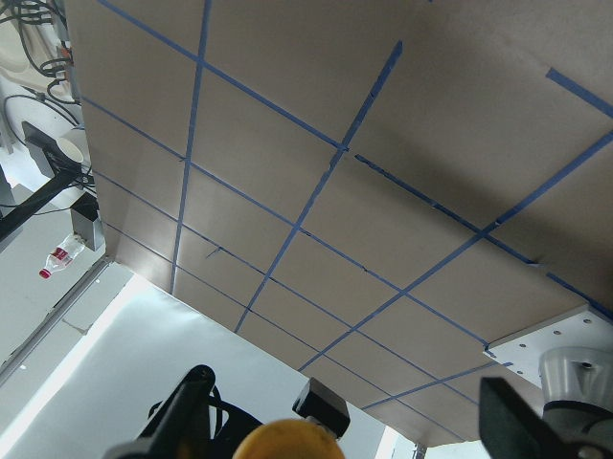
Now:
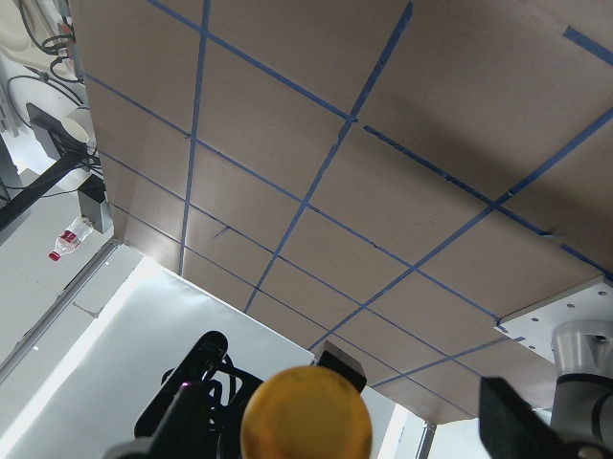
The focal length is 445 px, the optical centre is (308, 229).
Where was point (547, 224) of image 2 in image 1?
[533, 253]
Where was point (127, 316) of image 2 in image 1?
[117, 333]
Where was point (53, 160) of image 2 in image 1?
[47, 177]
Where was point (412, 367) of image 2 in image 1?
[402, 390]
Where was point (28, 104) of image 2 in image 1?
[24, 123]
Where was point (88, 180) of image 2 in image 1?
[81, 198]
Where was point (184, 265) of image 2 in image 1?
[175, 283]
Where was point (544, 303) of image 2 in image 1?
[531, 330]
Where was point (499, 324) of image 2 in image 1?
[487, 349]
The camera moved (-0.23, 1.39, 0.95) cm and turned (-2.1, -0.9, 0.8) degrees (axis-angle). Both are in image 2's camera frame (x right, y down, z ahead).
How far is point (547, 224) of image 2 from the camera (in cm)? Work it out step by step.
Match in image 1: (533, 253)
Lens distortion: small
Without the rotation = (533, 253) rotated by (2.1, 0.9, -0.8) degrees = (542, 234)
Shift in y = 234 - 224 = 10 px
Pixels from centre = 234 - 229 = 5 px
Depth = (focal length * move down - pixels from centre * move ahead) / shift = (445 * 1.39 - 5 * 0.95) / 10 = (618.55 - 4.75) / 10 = 613.8 / 10 = 61.4 cm
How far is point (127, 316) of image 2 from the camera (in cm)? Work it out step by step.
Match in image 1: (117, 333)
Lens distortion: small
Without the rotation = (117, 333) rotated by (2.1, 0.9, -0.8) degrees = (128, 318)
Shift in y = 318 - 316 = 2 px, too small to triangulate
Depth by eye ≈ 249.8 cm
